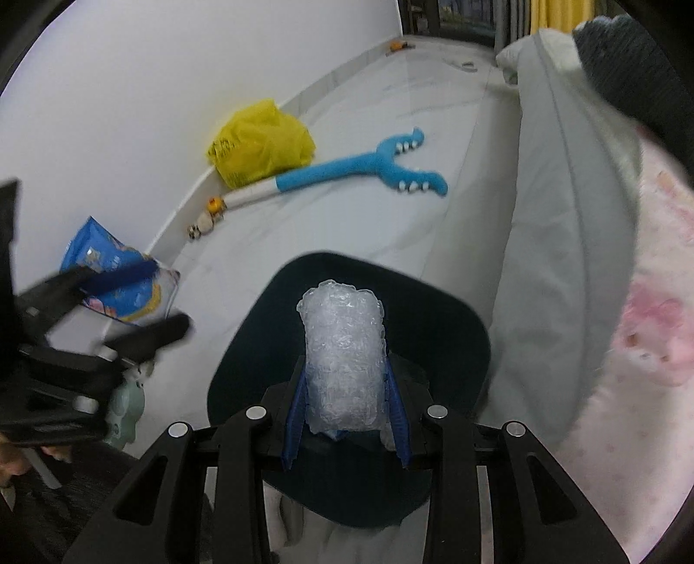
the bin seen at x=243, y=360 z-depth (mm)	261
farther from camera (the point at x=372, y=299 vs the point at x=492, y=124)	point at x=492, y=124
the point at x=399, y=125 z-depth (mm)	778
